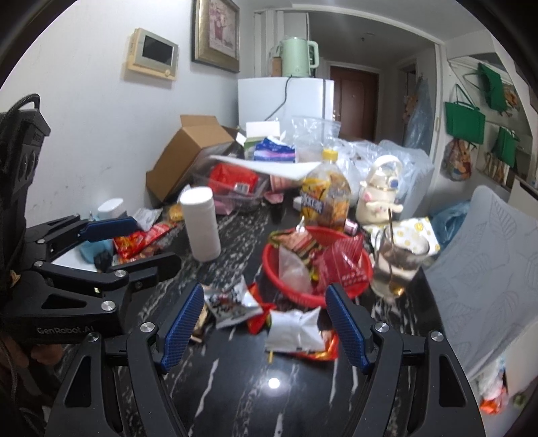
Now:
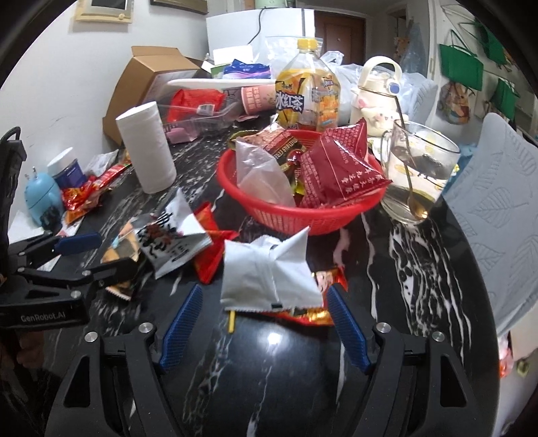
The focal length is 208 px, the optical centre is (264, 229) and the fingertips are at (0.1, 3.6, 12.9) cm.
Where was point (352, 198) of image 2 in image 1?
[347, 289]
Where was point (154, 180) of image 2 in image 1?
[205, 253]
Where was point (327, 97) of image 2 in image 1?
[339, 203]
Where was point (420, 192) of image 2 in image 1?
[398, 275]
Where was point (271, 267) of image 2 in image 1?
[299, 329]
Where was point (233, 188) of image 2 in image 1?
[276, 279]
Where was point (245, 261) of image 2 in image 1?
[285, 325]
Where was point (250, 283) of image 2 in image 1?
[285, 336]
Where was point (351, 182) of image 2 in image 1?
[347, 279]
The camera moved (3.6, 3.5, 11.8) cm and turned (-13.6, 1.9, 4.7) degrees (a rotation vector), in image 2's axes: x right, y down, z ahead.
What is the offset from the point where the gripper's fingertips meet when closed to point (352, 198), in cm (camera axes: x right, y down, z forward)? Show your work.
In image 1: (347, 289)
Lens distortion: too large to triangulate
Estimated depth ≈ 15.8 cm
Right of the camera ≈ 7.2 cm
Down from the camera ≈ -2.6 cm
Offset = (right, down, depth) − fingertips = (7.2, -2.6, 15.8) − (0.1, 3.6, 12.9) = (7.1, -6.2, 2.9) cm
Would the fingertips close on that exact spot? no
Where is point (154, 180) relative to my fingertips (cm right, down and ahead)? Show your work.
In image 1: (205, 253)
Lens distortion: too large to triangulate
Estimated depth ≈ 27.1 cm
Right of the camera ≈ -16.4 cm
Down from the camera ≈ -7.3 cm
Offset = (right, down, depth) − fingertips = (-16.4, -7.3, 27.1) − (0.1, 3.6, 12.9) = (-16.5, -10.9, 14.2) cm
Would the fingertips close on that exact spot? no
